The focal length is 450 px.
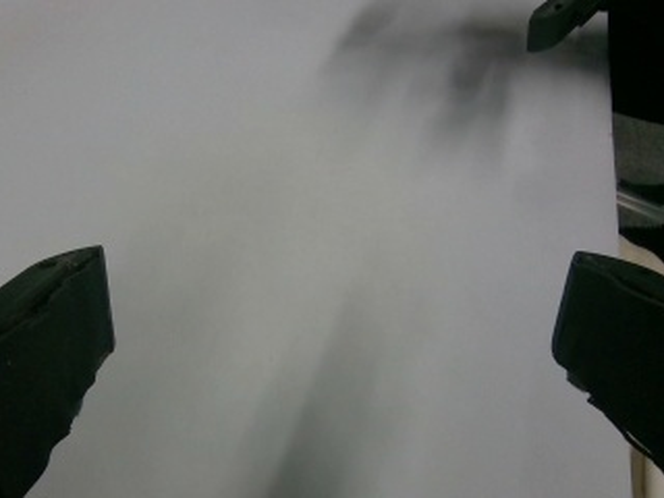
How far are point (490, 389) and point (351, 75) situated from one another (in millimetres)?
202

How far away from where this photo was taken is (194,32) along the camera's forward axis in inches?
11.07

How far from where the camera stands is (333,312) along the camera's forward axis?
18.9cm

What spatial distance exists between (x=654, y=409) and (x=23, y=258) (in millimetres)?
201

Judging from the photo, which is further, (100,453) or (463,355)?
(463,355)

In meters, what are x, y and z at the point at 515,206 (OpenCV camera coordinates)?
(0.097, -0.023, 0.250)

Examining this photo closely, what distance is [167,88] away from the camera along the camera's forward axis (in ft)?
0.807

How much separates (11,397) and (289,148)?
19.7 centimetres

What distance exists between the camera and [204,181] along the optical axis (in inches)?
8.43

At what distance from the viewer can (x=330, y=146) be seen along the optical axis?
0.810 ft

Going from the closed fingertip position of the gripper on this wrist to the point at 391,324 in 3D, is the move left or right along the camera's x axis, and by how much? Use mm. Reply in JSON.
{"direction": "right", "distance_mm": 25}

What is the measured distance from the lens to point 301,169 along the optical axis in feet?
0.762

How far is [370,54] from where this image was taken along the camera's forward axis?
306mm

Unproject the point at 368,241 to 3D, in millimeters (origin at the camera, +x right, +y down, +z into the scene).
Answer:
(17, -3, 214)

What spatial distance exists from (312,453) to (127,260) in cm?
10.6

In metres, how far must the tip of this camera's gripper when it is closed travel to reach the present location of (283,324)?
0.073

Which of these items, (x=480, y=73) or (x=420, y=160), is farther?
(x=480, y=73)

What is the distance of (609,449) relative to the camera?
18.3 centimetres

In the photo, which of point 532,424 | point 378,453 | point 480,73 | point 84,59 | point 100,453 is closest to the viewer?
point 100,453

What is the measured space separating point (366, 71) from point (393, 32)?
0.058 m

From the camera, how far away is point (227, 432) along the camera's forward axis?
153mm

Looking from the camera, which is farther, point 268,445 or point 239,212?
point 239,212

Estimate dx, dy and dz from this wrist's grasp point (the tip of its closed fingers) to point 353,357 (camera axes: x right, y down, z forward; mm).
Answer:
(9, 36, 66)

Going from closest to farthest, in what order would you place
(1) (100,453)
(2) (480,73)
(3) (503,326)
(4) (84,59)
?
(1) (100,453) → (3) (503,326) → (4) (84,59) → (2) (480,73)

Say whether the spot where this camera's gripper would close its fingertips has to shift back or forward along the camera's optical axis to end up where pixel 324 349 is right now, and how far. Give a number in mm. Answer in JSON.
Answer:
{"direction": "forward", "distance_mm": 65}

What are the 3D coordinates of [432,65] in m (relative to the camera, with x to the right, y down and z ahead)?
(0.068, -0.125, 0.314)

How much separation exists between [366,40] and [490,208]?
0.153 metres
